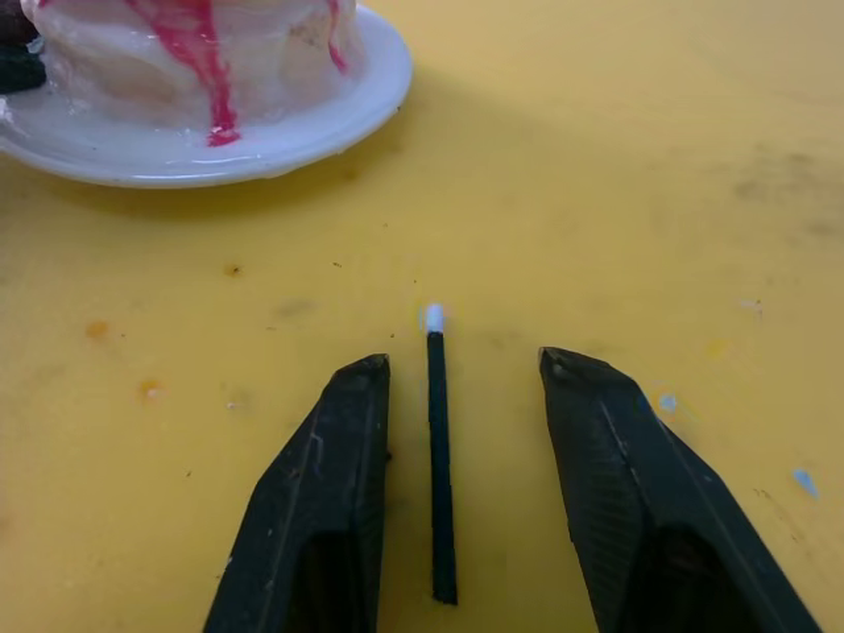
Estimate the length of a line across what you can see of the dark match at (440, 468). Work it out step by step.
Actual size ≈ 5.9 cm
Endpoints: (436, 305), (445, 603)
Size in pixels = √((445 - 436)² + (603 - 305)²) = 298 px
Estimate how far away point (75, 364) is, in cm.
10.1
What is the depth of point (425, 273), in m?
0.122
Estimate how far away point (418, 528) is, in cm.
8.5
